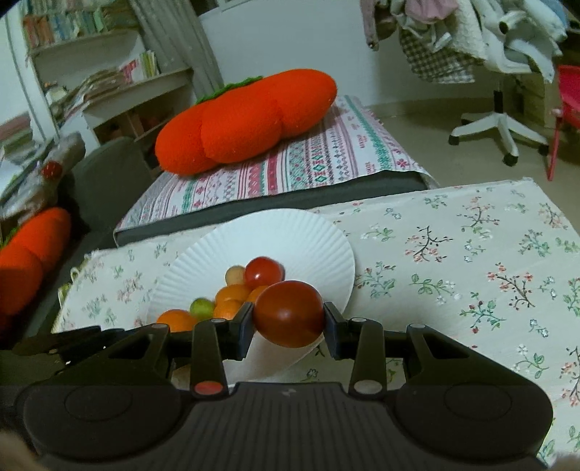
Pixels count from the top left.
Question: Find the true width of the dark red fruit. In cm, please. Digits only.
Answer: 3.4

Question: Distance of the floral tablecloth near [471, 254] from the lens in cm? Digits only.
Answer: 23.4

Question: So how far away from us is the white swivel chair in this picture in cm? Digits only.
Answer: 85.5

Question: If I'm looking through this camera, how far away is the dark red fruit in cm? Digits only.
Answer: 11.9

